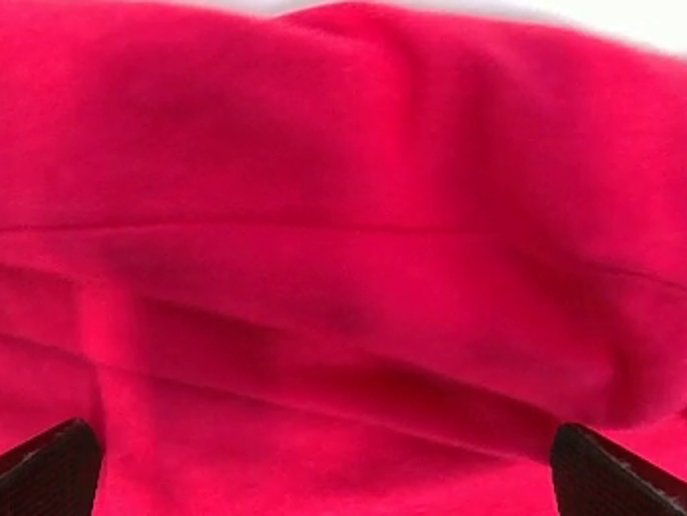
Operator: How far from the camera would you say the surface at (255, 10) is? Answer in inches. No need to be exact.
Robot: ~5 in
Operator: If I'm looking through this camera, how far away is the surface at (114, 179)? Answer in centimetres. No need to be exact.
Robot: ~11 cm
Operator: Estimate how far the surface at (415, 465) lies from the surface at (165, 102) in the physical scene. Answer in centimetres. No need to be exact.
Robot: ~9 cm
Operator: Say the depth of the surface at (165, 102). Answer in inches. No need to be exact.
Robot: ~4 in
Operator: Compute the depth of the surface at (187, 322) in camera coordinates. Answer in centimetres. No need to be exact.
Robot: ~14 cm
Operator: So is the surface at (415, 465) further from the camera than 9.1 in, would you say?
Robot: nope
